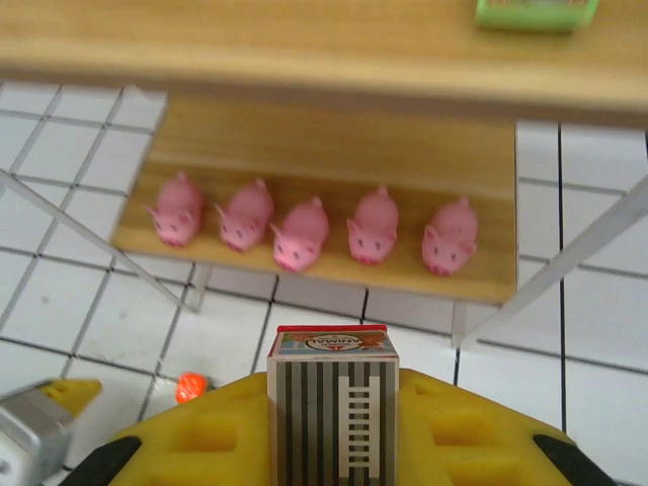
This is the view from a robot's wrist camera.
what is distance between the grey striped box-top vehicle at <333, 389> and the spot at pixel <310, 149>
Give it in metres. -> The distance of the grey striped box-top vehicle at <333, 389> from the spot at pixel <310, 149> is about 0.259 m.
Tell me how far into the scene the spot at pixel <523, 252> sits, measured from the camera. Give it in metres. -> In camera coordinates, the spot at pixel <523, 252> has a depth of 0.436 m.
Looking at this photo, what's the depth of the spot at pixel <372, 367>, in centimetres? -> The camera sees the spot at pixel <372, 367> at a depth of 7.8 cm.
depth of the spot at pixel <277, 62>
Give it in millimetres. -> The spot at pixel <277, 62> has a depth from the camera of 117 mm.
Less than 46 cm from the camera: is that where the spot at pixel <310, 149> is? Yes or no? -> yes
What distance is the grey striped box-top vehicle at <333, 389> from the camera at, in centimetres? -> The distance between the lens and the grey striped box-top vehicle at <333, 389> is 7.8 cm.
